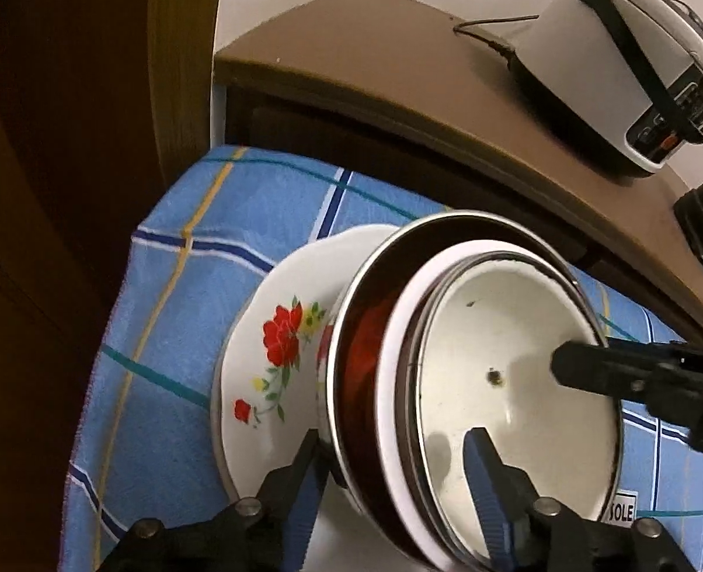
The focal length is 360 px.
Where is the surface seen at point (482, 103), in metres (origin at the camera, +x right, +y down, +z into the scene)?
(0.108, -0.166, 0.273)

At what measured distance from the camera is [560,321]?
12.7 cm

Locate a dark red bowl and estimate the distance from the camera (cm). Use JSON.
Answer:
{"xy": [358, 363], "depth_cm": 9.3}

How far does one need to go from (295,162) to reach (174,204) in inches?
3.34

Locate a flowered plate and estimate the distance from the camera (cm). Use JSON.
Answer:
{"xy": [268, 363], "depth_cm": 13.8}

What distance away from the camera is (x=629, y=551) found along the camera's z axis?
0.043m

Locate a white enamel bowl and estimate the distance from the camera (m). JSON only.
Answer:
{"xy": [507, 352], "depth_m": 0.136}

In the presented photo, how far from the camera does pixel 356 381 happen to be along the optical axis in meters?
0.091

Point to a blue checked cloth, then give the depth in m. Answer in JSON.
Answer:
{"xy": [227, 200], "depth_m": 0.213}

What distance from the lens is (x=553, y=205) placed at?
259 millimetres

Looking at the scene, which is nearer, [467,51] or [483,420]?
[483,420]

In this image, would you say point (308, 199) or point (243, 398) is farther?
point (308, 199)

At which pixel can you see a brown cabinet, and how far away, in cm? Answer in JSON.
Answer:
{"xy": [390, 65], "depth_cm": 26.2}

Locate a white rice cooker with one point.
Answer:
(624,59)

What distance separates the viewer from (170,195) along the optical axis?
0.704 feet

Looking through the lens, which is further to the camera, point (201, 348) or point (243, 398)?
point (201, 348)

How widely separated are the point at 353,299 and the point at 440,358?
48 millimetres

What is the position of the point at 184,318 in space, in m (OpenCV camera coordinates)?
(-0.085, 0.013, 0.167)

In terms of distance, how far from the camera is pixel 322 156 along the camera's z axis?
287 millimetres

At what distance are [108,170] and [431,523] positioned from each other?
0.993 feet

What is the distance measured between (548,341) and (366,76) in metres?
0.224

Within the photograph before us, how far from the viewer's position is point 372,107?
239mm

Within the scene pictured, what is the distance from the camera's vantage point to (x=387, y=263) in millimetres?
106
